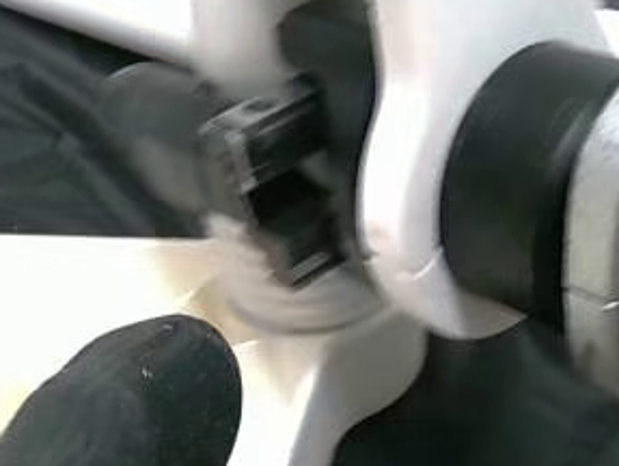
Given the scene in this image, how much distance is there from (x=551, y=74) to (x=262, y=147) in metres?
0.053

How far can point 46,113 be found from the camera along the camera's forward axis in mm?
412

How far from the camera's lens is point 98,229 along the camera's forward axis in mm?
343

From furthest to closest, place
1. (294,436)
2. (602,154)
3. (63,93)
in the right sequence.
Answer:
1. (63,93)
2. (294,436)
3. (602,154)

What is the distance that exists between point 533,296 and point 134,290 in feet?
0.493

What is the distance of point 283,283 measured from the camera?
19.1cm

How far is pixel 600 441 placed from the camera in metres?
0.240

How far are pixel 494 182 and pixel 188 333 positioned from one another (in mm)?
62

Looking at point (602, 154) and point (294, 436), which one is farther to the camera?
point (294, 436)

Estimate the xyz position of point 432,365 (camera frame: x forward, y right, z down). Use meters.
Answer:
(0.275, 0.039, 0.042)

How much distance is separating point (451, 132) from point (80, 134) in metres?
0.280

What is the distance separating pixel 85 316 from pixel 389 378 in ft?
0.296

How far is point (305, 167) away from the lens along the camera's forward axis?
0.175m

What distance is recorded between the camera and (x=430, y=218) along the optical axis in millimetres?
147

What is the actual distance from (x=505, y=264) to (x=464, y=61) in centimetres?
3.3

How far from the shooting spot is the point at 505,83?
143 millimetres

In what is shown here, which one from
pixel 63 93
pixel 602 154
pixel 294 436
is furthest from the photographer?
pixel 63 93

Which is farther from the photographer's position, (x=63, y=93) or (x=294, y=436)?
(x=63, y=93)

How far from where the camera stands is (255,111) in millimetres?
165

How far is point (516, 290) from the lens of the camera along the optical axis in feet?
0.459

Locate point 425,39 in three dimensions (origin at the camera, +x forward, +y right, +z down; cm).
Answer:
(13.8, 1.8, -3.0)

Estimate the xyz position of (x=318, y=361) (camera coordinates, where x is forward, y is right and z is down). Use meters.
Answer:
(0.227, 0.002, 0.034)
